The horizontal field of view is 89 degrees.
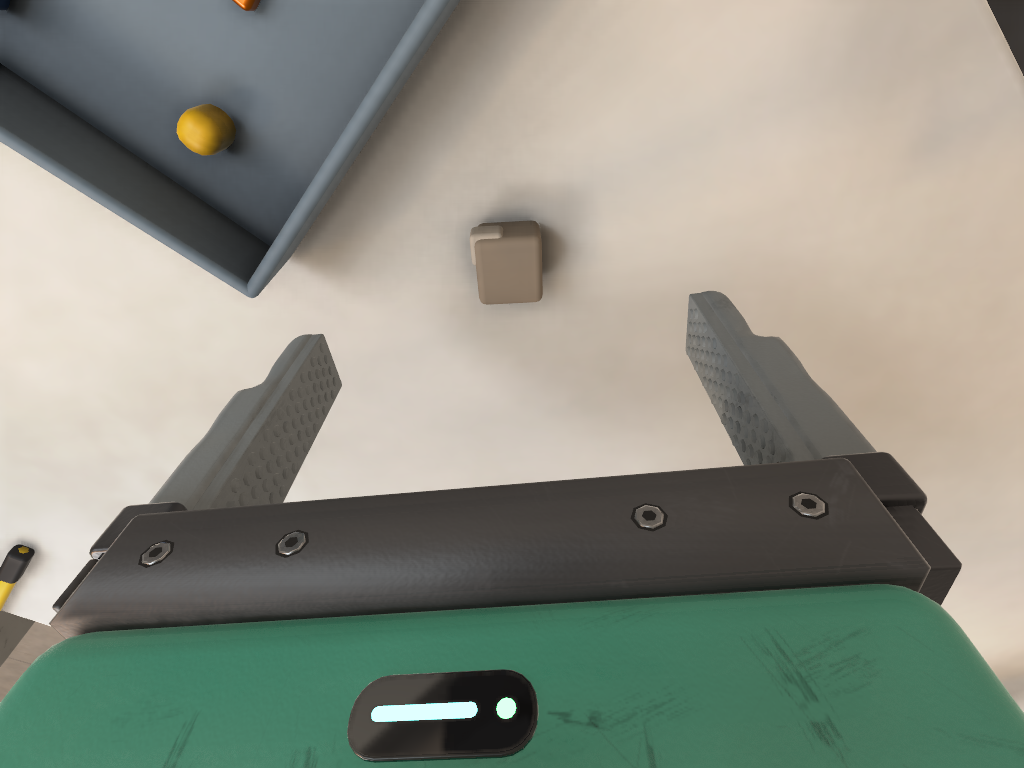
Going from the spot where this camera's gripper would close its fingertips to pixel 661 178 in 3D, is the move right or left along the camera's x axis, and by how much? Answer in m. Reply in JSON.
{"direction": "right", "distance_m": 0.061}

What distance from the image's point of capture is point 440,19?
15.1cm

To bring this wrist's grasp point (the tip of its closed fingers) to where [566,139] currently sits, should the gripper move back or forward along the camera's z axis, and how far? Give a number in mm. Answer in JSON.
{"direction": "forward", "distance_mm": 33}

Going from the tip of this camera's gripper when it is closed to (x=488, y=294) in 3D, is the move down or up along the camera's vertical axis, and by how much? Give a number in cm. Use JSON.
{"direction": "up", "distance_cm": 2.3}

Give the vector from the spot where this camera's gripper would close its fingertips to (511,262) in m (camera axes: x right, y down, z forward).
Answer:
(0.002, -0.034, 0.038)

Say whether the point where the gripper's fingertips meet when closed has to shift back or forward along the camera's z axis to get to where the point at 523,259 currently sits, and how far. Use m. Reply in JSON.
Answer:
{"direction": "forward", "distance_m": 0.038}

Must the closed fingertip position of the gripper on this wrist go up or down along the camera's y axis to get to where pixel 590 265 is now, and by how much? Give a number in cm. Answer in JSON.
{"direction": "up", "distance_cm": 3.8}

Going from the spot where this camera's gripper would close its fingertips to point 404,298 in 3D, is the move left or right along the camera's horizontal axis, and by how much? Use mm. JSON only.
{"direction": "left", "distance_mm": 46}

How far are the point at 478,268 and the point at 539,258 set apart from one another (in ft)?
0.08

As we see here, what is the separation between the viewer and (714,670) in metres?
0.05

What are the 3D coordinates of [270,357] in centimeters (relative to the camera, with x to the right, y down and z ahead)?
(-11.7, -1.3, 25.3)

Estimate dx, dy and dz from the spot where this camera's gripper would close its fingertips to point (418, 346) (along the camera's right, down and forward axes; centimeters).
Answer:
(-4.2, -0.5, 8.6)

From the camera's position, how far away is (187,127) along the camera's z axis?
6.79 inches

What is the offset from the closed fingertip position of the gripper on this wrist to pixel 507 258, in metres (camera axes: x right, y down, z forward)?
(0.000, -0.035, 0.037)

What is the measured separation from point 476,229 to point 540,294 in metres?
0.04

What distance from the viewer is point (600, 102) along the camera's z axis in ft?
0.62

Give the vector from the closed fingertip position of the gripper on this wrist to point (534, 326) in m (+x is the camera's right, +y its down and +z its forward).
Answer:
(0.013, -0.014, 0.080)

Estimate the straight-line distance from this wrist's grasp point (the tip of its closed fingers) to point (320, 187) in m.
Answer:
0.08

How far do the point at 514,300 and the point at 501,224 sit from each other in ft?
0.10

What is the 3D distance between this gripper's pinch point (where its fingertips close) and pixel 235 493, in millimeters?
85
